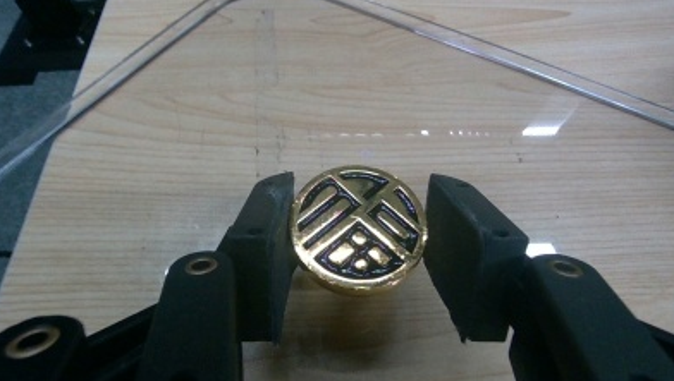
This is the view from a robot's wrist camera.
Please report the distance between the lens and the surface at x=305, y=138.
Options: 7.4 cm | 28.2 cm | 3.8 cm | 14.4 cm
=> 14.4 cm
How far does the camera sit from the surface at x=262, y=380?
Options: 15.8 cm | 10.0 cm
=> 10.0 cm
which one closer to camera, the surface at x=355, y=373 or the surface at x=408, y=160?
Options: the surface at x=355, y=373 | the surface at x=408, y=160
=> the surface at x=355, y=373
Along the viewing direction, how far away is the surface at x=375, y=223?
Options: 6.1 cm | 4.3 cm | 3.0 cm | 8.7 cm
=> 8.7 cm
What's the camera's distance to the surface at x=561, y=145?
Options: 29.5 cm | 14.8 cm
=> 14.8 cm
